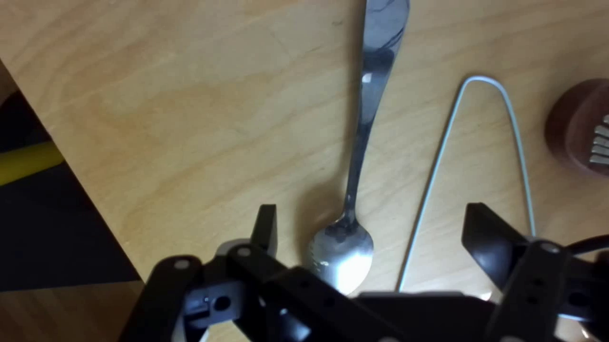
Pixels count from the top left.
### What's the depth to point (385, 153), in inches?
The camera is 8.3 inches from point (385, 153).

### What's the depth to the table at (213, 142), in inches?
The camera is 8.0 inches from the table at (213, 142).

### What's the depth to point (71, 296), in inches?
The camera is 43.0 inches from point (71, 296).

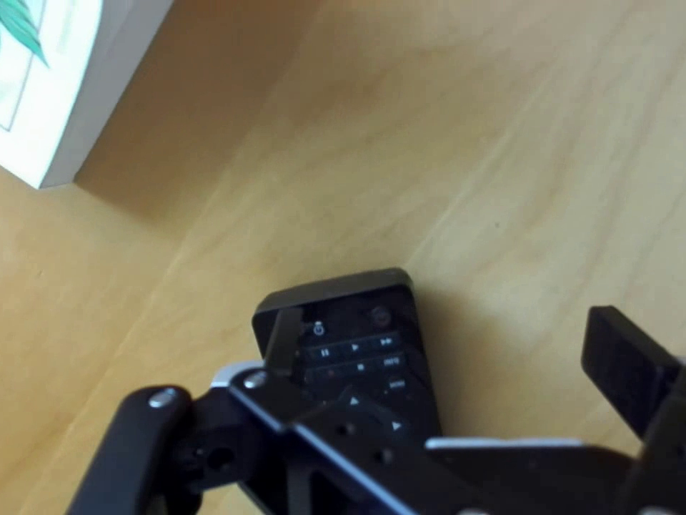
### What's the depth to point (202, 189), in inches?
The camera is 7.5 inches from point (202, 189).

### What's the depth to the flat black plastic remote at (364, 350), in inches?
The camera is 6.8 inches from the flat black plastic remote at (364, 350).

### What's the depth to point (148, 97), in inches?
The camera is 7.2 inches from point (148, 97).

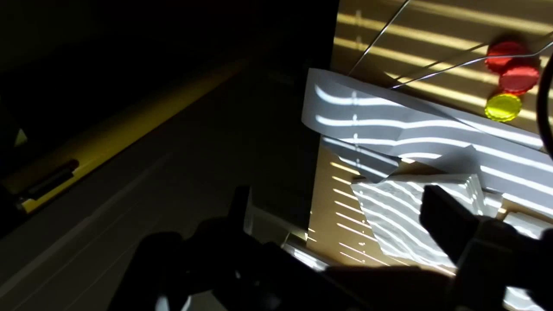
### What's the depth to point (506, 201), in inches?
The camera is 15.6 inches from point (506, 201).

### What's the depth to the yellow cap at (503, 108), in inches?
The camera is 12.8 inches from the yellow cap at (503, 108).

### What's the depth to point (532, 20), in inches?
The camera is 11.3 inches from point (532, 20).

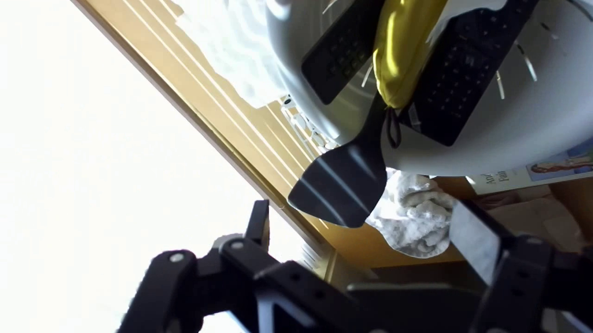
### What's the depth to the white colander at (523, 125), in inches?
The camera is 11.5 inches from the white colander at (523, 125).

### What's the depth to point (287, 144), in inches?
The camera is 23.0 inches from point (287, 144).

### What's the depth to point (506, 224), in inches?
The camera is 20.5 inches from point (506, 224).

